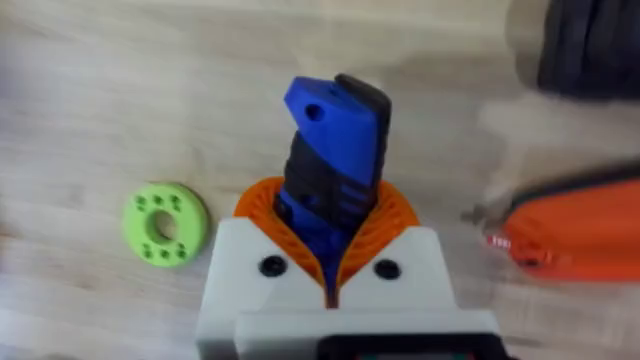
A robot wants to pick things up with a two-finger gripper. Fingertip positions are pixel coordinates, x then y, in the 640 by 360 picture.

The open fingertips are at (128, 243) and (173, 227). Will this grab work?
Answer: Yes

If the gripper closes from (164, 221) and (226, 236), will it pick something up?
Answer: Yes

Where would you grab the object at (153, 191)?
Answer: [[145, 177], [169, 220]]

